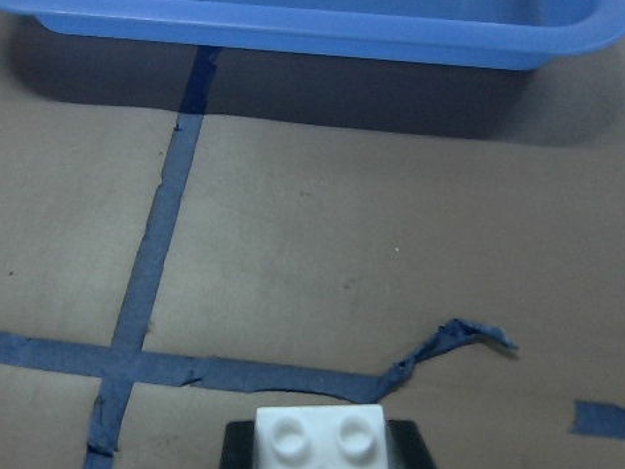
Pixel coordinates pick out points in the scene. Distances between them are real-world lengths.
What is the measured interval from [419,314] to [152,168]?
0.365 feet

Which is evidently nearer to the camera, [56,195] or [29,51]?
[56,195]

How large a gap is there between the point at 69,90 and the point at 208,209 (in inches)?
3.38

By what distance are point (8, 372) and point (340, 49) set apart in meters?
0.170

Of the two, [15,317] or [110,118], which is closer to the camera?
[15,317]

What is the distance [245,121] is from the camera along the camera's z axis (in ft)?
0.794

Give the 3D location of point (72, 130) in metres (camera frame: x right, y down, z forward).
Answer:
(-0.095, -0.041, 0.238)

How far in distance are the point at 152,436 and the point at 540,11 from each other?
236 mm

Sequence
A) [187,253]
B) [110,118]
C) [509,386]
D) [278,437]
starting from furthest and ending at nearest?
[110,118] → [187,253] → [509,386] → [278,437]

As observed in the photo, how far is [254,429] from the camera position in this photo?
0.489 ft

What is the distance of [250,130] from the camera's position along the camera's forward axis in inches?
9.43

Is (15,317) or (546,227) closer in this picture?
(15,317)

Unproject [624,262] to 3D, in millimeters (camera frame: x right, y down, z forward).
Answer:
(105, 10, 213)

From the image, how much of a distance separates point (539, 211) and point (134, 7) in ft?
0.545

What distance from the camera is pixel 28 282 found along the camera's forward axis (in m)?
0.202

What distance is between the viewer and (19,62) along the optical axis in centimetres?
25.7

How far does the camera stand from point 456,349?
7.65 inches

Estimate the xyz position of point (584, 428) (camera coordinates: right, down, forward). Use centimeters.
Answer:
(7.9, 5.7, 18.3)

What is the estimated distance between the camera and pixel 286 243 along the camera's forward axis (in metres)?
0.213

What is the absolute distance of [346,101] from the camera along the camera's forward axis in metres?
0.248

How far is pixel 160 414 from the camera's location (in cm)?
18.1

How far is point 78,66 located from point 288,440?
188mm

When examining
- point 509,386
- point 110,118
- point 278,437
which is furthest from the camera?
point 110,118
